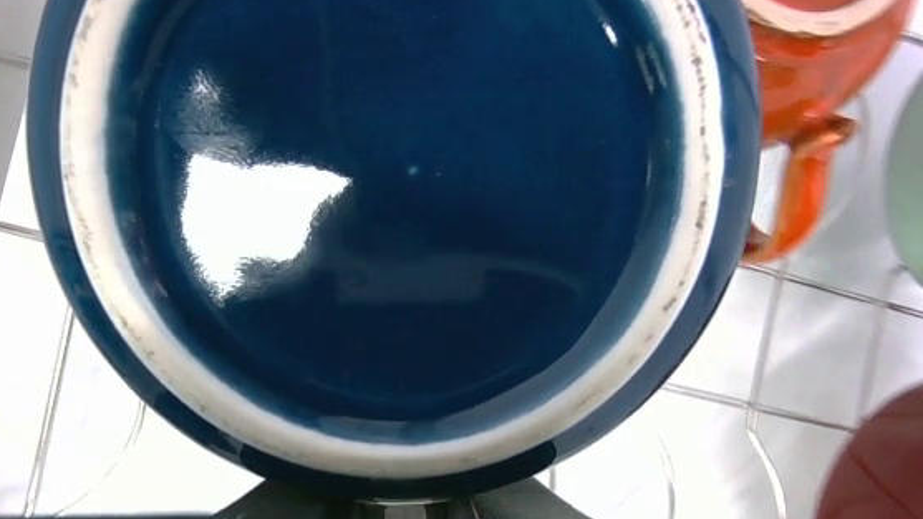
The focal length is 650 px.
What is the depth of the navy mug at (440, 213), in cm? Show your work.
Actual size ≈ 8.4 cm
Edge pixels: (38, 213), (749, 213)
Size in pixels = 749 - 38 = 711 px
Distance = focal length × actual size / size in pixels = 650 × 8.4 / 711 = 7.7 cm
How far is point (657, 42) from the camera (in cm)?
7.1
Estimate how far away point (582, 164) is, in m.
0.076
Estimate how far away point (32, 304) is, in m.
0.165
